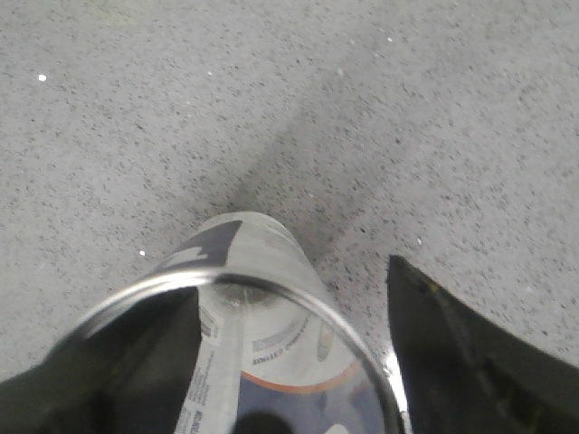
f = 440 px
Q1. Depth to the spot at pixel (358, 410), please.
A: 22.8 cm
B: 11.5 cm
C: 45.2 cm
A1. B

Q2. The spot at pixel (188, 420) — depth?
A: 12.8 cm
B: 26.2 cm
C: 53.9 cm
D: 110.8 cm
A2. A

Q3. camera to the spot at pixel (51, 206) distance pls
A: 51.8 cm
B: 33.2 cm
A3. B

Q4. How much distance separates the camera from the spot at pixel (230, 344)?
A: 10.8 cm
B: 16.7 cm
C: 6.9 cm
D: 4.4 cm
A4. B

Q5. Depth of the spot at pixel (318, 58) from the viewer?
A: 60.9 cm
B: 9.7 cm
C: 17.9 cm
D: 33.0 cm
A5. D

